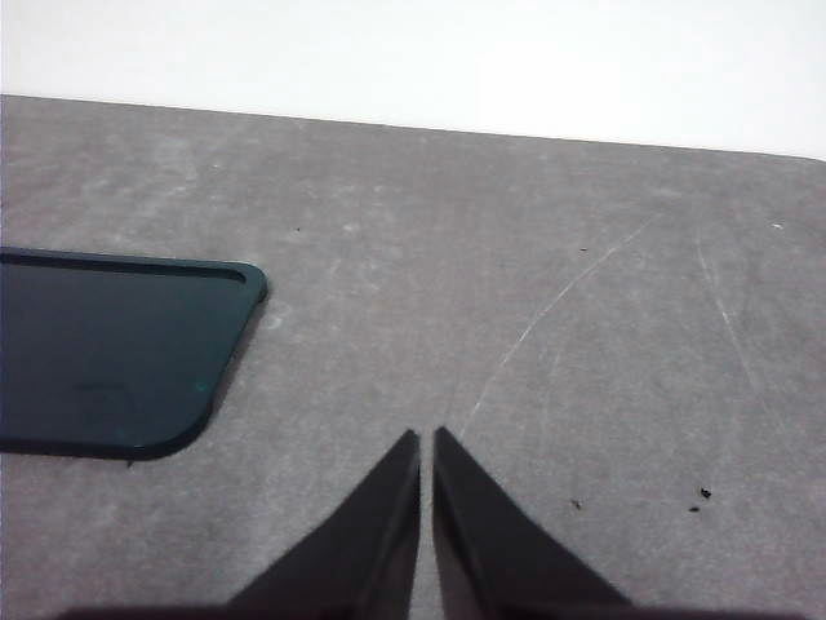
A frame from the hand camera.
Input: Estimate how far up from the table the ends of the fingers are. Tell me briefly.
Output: The tool tip's height over the table is 11.5 cm.
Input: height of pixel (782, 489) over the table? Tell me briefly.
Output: Measured up from the table, pixel (782, 489) is at 0.0 cm.
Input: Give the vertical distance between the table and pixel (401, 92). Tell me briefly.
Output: Relative to the table, the height of pixel (401, 92) is 4.0 cm.
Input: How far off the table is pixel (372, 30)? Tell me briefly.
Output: Pixel (372, 30) is 10.0 cm above the table.
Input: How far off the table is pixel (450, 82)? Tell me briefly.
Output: Pixel (450, 82) is 5.5 cm above the table.
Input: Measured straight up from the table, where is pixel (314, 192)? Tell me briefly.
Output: Relative to the table, the height of pixel (314, 192) is 0.0 cm.
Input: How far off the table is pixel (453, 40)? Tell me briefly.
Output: Measured up from the table, pixel (453, 40) is at 9.8 cm.
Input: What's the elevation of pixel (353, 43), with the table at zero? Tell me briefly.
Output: Pixel (353, 43) is 8.6 cm above the table.
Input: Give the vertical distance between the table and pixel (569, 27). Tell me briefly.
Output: Relative to the table, the height of pixel (569, 27) is 12.0 cm.
